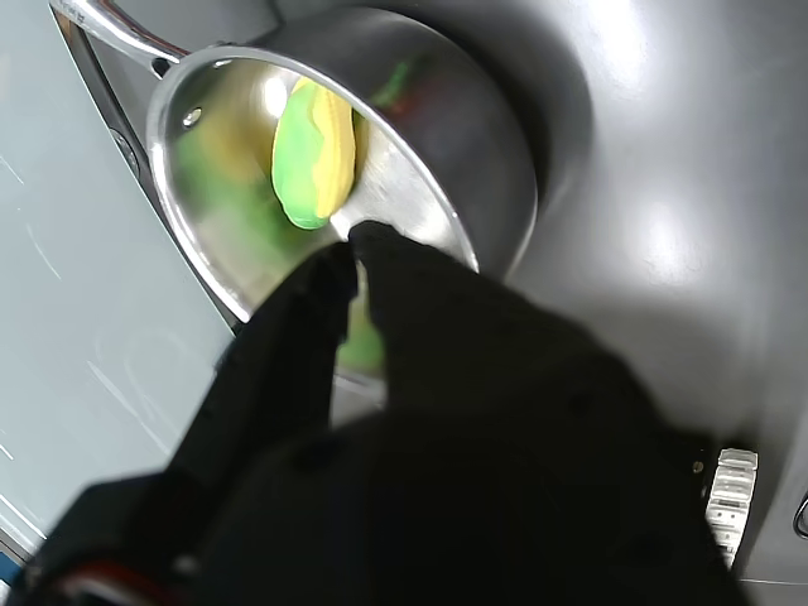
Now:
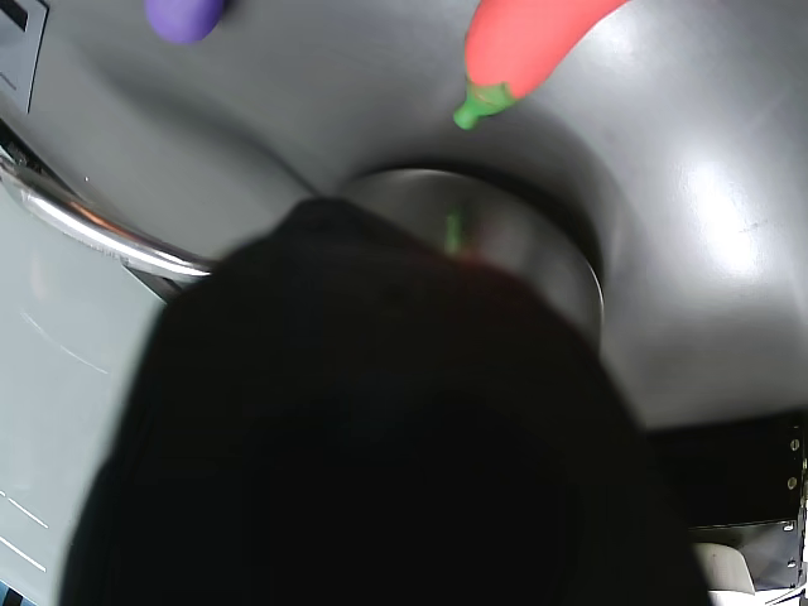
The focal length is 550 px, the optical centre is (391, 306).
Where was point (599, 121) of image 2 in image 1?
[591, 22]
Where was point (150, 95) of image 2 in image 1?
out of view
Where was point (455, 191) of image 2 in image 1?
[423, 37]
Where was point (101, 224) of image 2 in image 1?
out of view
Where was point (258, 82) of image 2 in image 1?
out of view
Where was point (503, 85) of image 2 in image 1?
out of view
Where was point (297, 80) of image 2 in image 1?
out of view
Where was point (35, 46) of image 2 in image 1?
out of view
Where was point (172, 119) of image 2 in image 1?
out of view
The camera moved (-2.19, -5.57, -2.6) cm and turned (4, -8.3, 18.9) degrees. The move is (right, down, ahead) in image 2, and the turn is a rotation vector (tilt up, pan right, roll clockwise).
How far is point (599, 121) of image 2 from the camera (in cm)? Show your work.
Same point in image 1: (591, 22)
Lens distortion: too large to triangulate
Depth by eye ≈ 22.7 cm
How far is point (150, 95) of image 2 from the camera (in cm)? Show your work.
Same point in image 1: out of view, so can't triangulate
Depth by eye ≈ 32.6 cm
